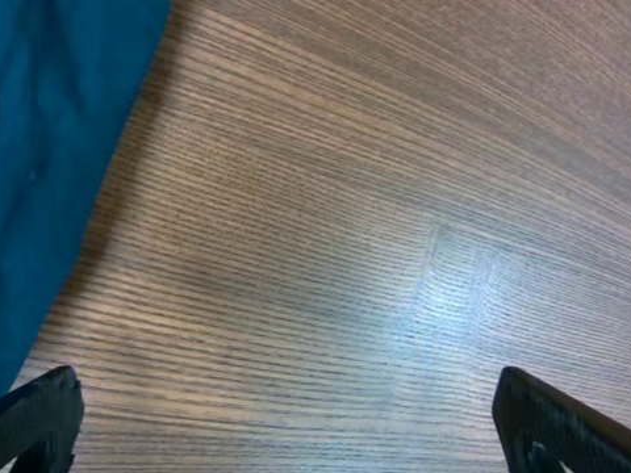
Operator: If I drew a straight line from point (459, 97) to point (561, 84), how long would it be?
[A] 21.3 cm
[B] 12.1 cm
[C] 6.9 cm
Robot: C
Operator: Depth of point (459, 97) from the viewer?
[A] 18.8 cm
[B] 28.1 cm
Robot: A
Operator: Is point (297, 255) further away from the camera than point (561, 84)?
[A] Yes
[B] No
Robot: B
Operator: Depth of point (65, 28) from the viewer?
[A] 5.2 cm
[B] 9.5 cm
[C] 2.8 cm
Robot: B
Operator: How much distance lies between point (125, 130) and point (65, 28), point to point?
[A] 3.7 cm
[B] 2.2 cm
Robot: A
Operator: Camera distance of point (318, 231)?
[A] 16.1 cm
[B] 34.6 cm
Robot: A
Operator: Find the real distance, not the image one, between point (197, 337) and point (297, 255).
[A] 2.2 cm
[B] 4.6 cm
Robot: B
